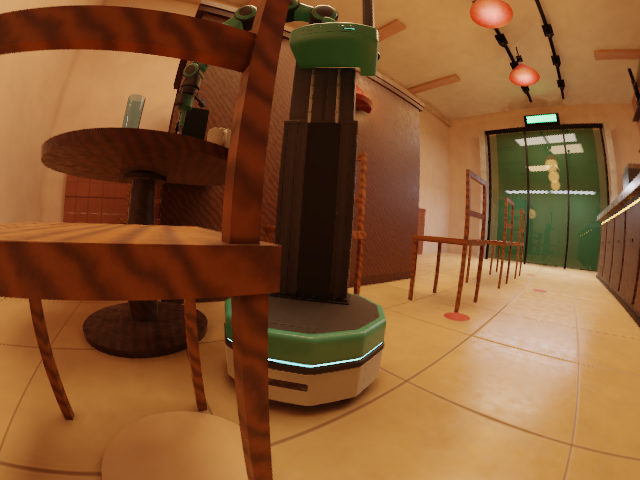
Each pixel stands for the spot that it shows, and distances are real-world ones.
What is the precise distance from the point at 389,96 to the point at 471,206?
17.598 ft

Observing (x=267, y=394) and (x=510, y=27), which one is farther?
(x=510, y=27)

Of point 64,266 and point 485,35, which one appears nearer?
point 64,266

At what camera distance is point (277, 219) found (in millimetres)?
921

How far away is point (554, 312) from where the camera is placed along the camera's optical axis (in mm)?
1376

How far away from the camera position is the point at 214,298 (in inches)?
60.17

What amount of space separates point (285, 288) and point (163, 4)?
444.2 centimetres

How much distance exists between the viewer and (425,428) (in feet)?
1.749

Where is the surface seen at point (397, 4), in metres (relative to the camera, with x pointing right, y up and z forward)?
(1.207, 3.668, 2.741)

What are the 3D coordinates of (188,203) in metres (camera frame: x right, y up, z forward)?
(-0.775, 0.215, 1.390)

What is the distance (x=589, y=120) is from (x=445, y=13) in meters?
4.635

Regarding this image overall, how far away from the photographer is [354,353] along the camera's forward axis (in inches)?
25.21

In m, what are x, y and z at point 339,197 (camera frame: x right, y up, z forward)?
(0.067, 0.146, 0.885)

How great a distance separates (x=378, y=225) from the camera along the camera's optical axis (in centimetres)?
237.0

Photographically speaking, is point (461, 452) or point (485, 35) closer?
point (461, 452)

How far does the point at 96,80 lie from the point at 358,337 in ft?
12.899

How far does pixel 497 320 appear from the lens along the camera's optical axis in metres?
1.351

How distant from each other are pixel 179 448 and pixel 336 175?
0.923 m

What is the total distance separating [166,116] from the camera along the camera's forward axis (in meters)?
2.651

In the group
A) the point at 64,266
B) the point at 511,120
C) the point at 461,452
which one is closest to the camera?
the point at 64,266

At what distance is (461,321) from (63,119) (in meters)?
4.468

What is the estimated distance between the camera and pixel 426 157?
6.047 meters

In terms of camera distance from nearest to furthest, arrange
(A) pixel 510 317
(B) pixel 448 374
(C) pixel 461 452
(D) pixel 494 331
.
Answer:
(C) pixel 461 452 < (B) pixel 448 374 < (D) pixel 494 331 < (A) pixel 510 317
